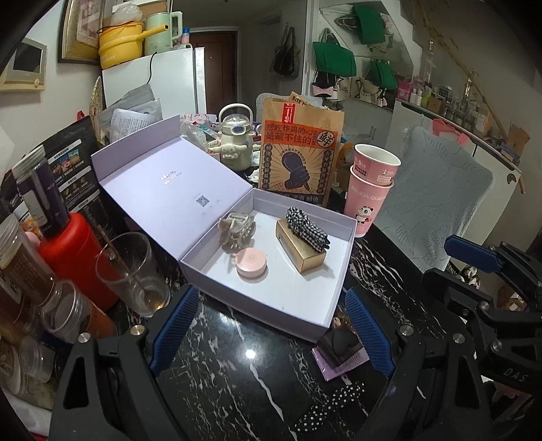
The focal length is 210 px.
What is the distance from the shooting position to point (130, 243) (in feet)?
0.82

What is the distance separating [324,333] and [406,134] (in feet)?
5.49

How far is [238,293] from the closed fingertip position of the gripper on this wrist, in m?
0.14

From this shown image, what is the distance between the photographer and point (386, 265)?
1.171 feet

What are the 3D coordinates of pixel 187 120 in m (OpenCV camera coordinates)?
(-0.359, -0.471, 0.759)

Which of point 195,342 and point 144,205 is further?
point 144,205

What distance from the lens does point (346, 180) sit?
1843 millimetres

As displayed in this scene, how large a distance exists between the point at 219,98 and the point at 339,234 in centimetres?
383.2

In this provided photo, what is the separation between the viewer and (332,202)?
50.2cm

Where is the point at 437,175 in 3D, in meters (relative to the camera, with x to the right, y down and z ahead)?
(0.694, -0.226, 0.635)

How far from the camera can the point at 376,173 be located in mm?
302

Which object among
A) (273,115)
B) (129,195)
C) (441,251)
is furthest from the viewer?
(441,251)

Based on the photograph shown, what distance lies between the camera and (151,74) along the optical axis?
0.62 meters

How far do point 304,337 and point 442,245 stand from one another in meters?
0.76

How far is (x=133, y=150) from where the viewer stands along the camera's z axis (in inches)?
12.53

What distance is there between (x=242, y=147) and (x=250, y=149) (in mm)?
38

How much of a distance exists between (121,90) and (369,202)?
106.9cm

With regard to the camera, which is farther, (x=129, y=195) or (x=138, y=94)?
(x=138, y=94)

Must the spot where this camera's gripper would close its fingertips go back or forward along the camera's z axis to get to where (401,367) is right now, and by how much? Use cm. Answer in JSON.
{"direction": "back", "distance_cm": 8.2}

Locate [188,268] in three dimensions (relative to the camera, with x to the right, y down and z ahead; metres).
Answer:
(-0.116, 0.054, 0.277)

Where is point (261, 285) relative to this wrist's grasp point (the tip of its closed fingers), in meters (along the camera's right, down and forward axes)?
(-0.014, 0.053, 0.189)

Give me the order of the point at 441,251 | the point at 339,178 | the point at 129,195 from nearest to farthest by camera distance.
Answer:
the point at 129,195
the point at 441,251
the point at 339,178

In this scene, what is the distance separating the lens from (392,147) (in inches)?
56.21

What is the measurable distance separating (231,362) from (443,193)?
0.91m

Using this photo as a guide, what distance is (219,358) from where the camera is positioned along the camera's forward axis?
0.23m

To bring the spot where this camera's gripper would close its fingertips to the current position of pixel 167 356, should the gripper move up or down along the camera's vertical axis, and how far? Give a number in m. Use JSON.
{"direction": "down", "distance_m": 0.017}

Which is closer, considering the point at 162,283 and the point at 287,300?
the point at 162,283
